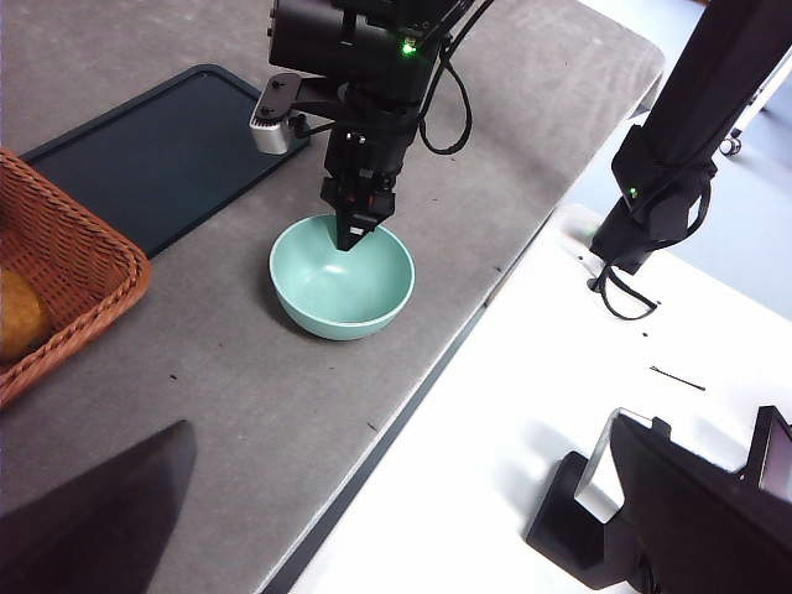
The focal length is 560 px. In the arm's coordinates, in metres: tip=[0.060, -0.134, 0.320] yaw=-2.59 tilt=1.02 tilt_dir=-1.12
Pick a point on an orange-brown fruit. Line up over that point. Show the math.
Orange-brown fruit: at (20, 317)
Going straight down, the gripper lands: below the image
Error right in the image ≈ -0.227 m
Error up in the image ≈ 0.173 m
Image right, in the arm's axes = (cos(yaw), sin(yaw)) = (cos(-2.59), sin(-2.59)) = (-0.852, -0.524)
Image up, in the arm's axes = (-sin(yaw), cos(yaw)) = (0.524, -0.852)
Move = error right * image right + error up * image up = -0.227 * (-0.852, -0.524) + 0.173 * (0.524, -0.852) = (0.284, -0.028) m
New position = tip + move = (0.060, -0.134) + (0.284, -0.028) = (0.344, -0.162) m
Length of the move = sqrt(0.284^2 + (-0.028)^2) = 0.285 m
Lined up before moving (within 0.02 m)? 0.285 >= 0.02, so no
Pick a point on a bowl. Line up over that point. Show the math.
Bowl: at (340, 274)
Going straight down, the gripper lands: below the image
Error right in the image ≈ -0.014 m
Error up in the image ≈ 0.281 m
Image right, in the arm's axes = (cos(yaw), sin(yaw)) = (cos(-2.59), sin(-2.59)) = (-0.852, -0.524)
Image up, in the arm's axes = (-sin(yaw), cos(yaw)) = (0.524, -0.852)
Move = error right * image right + error up * image up = -0.014 * (-0.852, -0.524) + 0.281 * (0.524, -0.852) = (0.159, -0.232) m
New position = tip + move = (0.060, -0.134) + (0.159, -0.232) = (0.219, -0.366) m
Length of the move = sqrt(0.159^2 + (-0.232)^2) = 0.281 m
Lined up before moving (within 0.02 m)? 0.281 >= 0.02, so no
